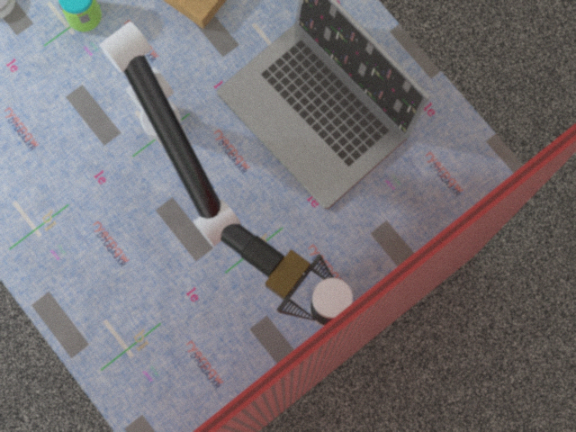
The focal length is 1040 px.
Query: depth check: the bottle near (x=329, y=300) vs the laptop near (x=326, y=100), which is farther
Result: I'd go with the laptop.
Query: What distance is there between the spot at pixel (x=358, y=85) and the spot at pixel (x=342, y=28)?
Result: 0.16 metres or so.
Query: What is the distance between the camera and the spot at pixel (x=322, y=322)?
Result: That's 1.86 metres.
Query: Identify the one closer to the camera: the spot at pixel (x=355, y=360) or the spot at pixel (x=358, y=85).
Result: It's the spot at pixel (x=358, y=85).
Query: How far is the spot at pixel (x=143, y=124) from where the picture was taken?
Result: Somewhere near 2.07 metres.
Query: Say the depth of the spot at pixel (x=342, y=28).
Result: About 1.98 metres.
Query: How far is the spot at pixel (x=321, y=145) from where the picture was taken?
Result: Around 2.09 metres.
